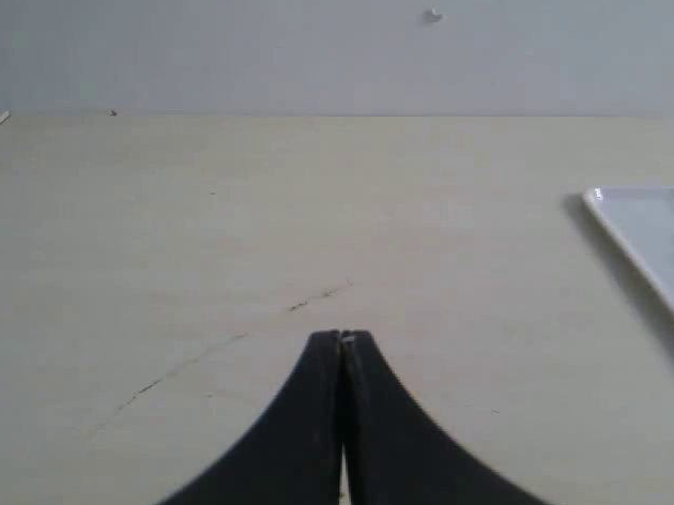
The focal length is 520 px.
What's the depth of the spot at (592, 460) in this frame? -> 29.2 cm
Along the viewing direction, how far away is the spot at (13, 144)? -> 58.3 cm
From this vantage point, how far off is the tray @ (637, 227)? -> 47.3 cm
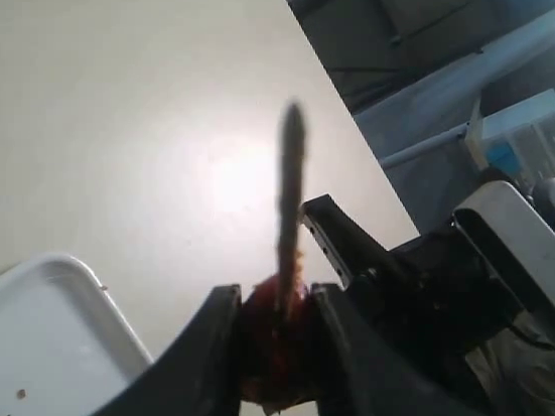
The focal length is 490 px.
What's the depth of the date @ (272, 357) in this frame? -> 10.7 cm
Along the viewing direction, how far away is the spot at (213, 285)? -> 43.4 cm
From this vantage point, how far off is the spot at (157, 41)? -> 49.4 cm
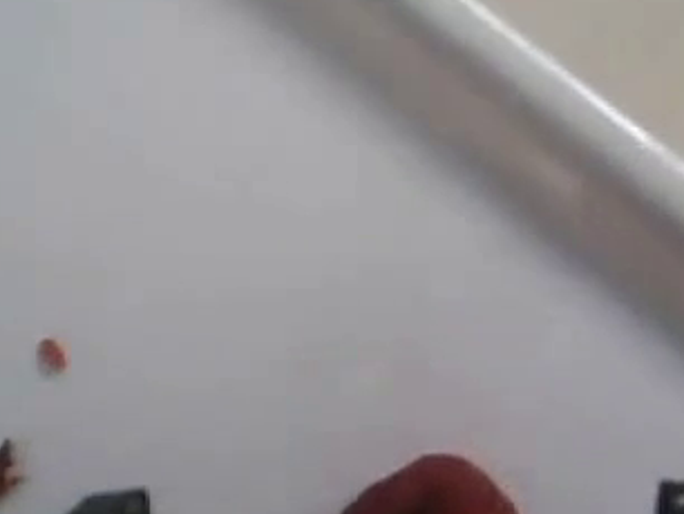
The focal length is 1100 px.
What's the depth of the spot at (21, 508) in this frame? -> 16.2 cm
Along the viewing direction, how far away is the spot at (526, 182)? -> 15.3 cm
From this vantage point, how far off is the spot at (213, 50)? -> 16.0 cm
